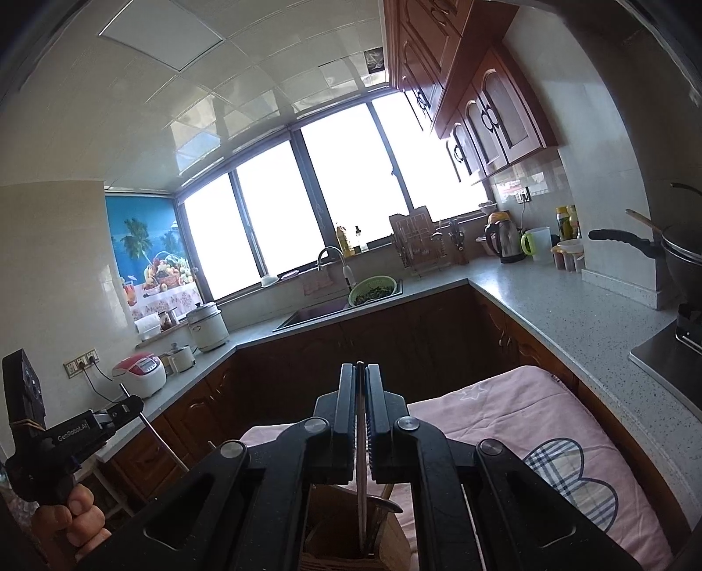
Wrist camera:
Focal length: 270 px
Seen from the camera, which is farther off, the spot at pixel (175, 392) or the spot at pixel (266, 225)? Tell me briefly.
Farther: the spot at pixel (266, 225)
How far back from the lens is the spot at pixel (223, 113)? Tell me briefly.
Around 4.3 feet.
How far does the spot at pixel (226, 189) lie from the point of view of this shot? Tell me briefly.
Depth: 6.9 feet.
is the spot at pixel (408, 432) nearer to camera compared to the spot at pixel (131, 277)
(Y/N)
Y
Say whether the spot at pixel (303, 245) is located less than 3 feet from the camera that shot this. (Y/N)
N
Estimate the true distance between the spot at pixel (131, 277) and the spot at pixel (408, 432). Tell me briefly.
About 7.3 feet apart.
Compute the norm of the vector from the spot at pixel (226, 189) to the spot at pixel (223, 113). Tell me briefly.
They're about 2.8 feet apart.
